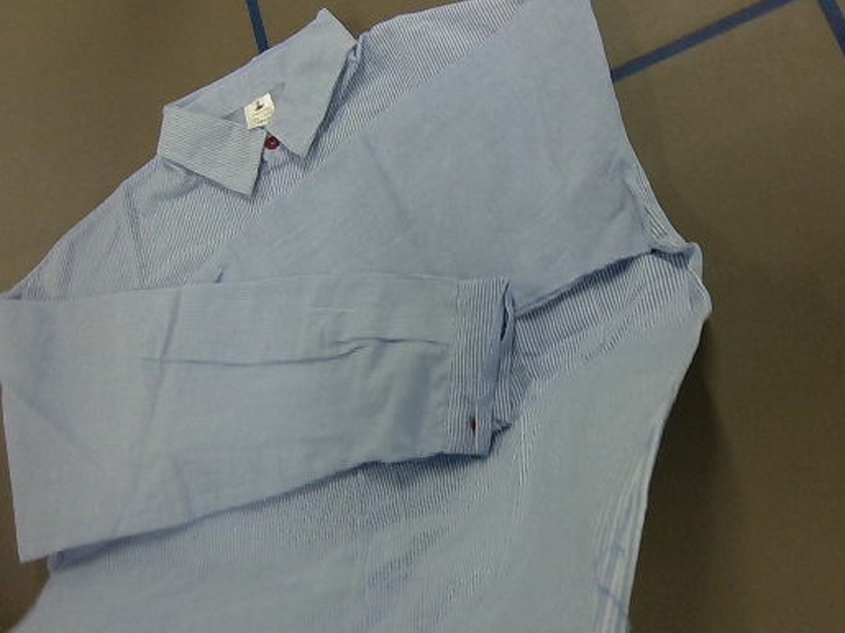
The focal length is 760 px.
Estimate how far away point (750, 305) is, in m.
0.47
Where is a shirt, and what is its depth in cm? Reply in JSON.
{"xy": [340, 379], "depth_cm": 51.8}
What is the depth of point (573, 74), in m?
0.52
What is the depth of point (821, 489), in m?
0.44
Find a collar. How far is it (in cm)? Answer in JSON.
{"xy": [205, 138], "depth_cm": 61.5}
